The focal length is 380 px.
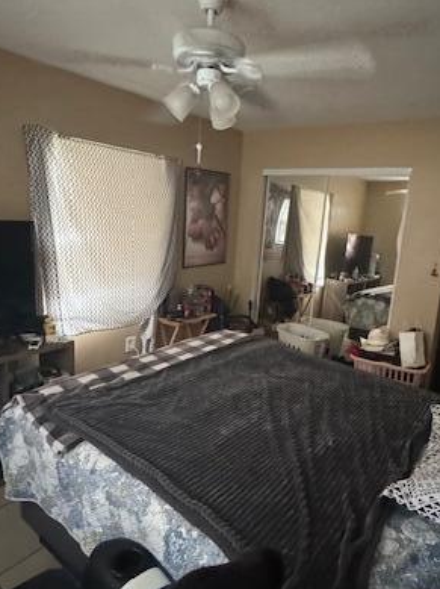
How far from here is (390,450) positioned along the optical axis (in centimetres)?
147

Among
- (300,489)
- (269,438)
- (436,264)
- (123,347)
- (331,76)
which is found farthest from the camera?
(123,347)

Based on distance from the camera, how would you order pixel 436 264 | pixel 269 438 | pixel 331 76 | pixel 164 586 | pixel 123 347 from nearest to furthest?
1. pixel 164 586
2. pixel 269 438
3. pixel 331 76
4. pixel 436 264
5. pixel 123 347

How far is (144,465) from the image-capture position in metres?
1.33

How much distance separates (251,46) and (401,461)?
1.95m

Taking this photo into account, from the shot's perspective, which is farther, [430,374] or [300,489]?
[430,374]

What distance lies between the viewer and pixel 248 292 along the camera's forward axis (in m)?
4.07

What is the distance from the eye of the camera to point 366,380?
210cm

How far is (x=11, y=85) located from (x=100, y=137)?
1.93 ft

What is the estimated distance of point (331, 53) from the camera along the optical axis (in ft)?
5.91

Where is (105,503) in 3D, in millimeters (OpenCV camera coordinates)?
(-388, 725, 1372)

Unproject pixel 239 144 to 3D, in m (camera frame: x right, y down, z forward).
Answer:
(0.22, -1.53, 3.82)

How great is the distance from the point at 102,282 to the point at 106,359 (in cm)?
66

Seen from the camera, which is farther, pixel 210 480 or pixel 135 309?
pixel 135 309

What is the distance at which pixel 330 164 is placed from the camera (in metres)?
3.28

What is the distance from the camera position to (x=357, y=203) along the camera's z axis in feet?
11.2

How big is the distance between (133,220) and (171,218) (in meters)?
0.36

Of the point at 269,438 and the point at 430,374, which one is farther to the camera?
the point at 430,374

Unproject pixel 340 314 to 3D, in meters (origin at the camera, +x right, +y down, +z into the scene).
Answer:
(1.26, 0.20, 3.77)

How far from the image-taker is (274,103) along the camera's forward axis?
2.71 m

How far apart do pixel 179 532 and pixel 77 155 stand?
7.82 feet

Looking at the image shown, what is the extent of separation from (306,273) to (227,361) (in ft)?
6.57

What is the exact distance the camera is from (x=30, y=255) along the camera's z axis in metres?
2.40
